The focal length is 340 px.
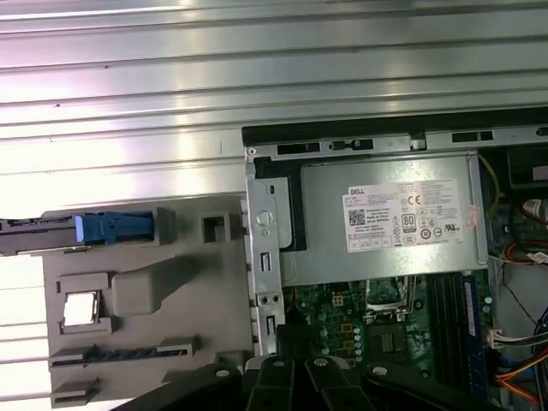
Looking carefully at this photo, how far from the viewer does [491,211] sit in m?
0.332

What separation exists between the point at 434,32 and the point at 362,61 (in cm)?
9.4

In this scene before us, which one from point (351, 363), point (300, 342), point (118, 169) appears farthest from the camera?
point (118, 169)

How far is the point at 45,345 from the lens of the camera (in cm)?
36.8

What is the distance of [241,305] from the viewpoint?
36.8cm

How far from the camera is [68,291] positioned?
1.165 feet

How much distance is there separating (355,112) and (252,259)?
25.6cm

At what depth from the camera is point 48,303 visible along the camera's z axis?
362 millimetres

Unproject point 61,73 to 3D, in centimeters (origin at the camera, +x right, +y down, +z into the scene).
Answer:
(-24.0, -15.5, 38.3)

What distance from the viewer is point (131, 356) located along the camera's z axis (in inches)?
13.65

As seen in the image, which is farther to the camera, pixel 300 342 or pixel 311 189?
pixel 311 189

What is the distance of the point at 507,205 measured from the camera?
0.332 meters

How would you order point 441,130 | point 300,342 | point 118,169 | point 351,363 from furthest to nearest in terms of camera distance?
point 118,169 > point 351,363 > point 441,130 > point 300,342

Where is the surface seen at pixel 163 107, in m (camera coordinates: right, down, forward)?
(-0.123, -0.115, 0.383)

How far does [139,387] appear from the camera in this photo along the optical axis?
0.360 metres

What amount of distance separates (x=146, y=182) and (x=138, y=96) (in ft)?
0.326

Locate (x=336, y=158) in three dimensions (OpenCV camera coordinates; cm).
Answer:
(4.1, -3.2, 21.7)

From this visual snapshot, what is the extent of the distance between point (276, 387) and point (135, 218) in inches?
9.23

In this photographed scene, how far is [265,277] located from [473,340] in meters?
0.265

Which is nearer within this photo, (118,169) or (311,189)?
(311,189)

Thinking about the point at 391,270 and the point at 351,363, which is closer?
the point at 391,270

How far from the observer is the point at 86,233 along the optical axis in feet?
0.696

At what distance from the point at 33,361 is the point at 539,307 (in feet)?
1.855
